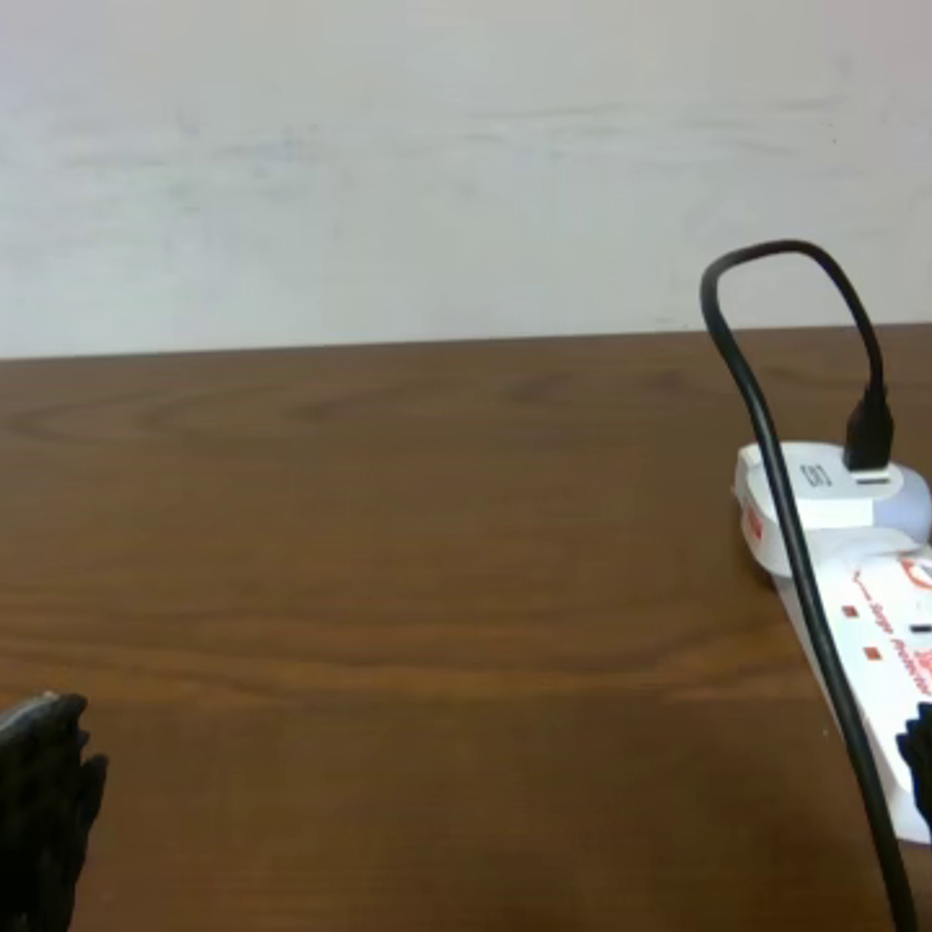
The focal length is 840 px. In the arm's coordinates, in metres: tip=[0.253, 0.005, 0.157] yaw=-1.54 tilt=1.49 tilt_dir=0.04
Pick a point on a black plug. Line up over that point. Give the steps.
Black plug: at (871, 415)
Where the gripper would land: below the image
Gap right in the image ≈ 0.146 m
Gap up in the image ≈ 0.232 m
Image right, in the arm's axes = (cos(yaw), sin(yaw)) = (cos(-1.54), sin(-1.54)) = (0.031, -1.000)
Image up, in the arm's axes = (-sin(yaw), cos(yaw)) = (1.000, 0.031)
Move = gap right × image right + gap up × image up = 0.146 × (0.031, -1.000) + 0.232 × (1.000, 0.031) = (0.237, -0.139) m
Target = tip + move = (0.253, 0.005) + (0.237, -0.139) = (0.490, -0.134) m
Length of the move = √(0.237² + (-0.139)²) = 0.275 m
Lined up to begin with (within 0.02 m)? 0.275 ≥ 0.02, so no
